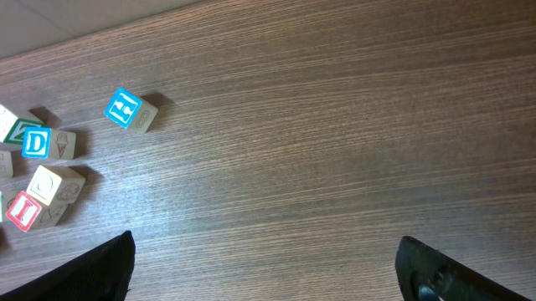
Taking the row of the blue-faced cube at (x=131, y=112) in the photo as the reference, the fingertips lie below it.
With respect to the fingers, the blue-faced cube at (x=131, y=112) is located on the left.
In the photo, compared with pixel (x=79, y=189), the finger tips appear lower.
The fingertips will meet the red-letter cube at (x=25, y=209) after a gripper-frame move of 23 cm to the left, 9 cm down and 13 cm forward.
